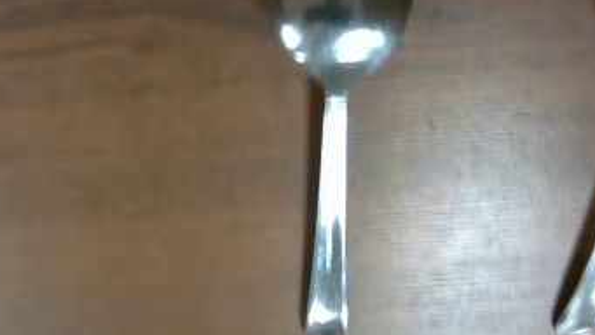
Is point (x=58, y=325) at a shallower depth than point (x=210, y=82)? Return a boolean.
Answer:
false
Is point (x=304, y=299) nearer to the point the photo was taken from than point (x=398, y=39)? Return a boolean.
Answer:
false
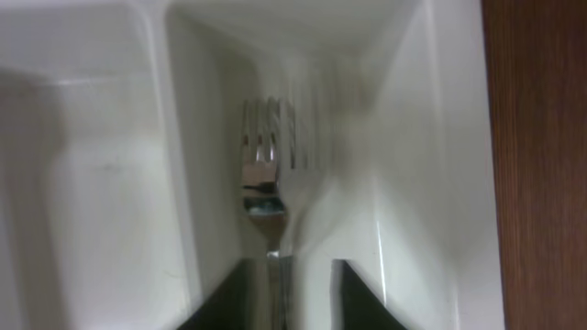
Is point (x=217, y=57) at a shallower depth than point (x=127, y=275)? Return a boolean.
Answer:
true
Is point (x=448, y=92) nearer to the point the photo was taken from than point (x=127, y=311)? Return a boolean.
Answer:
true
